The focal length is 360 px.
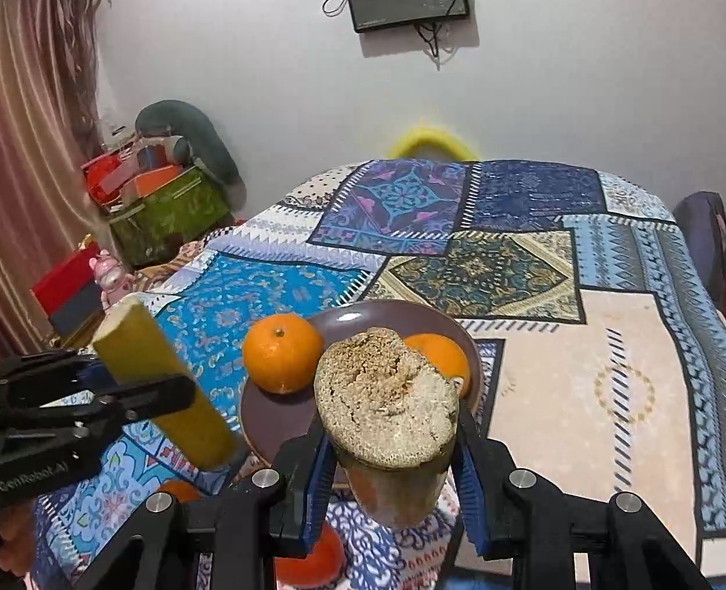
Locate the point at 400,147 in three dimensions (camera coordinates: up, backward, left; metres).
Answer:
(0.555, -1.269, -0.132)

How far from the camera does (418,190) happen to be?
56.4 cm

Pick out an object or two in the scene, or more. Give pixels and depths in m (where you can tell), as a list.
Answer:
- striped curtain (4,141)
- grey cushion (190,130): 1.354 m
- green box (166,217): 1.354 m

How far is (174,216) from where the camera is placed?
54.45 inches

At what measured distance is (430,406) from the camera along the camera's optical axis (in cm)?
8.7

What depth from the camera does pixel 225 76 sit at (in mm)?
1293

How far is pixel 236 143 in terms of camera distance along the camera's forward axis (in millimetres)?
1486

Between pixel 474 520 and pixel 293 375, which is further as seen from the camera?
pixel 293 375

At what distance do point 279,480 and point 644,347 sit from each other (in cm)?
30.9

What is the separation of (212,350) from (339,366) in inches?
12.28

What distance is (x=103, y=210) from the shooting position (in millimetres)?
1365

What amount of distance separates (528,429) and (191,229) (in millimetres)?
1573

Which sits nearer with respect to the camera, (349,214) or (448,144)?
(349,214)

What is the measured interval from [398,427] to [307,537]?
3.5 cm

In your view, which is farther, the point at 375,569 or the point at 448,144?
the point at 448,144

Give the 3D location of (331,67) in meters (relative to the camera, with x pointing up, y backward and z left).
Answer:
(0.862, -1.172, 0.134)

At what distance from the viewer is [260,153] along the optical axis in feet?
4.886

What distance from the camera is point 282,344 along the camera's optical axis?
0.893ft
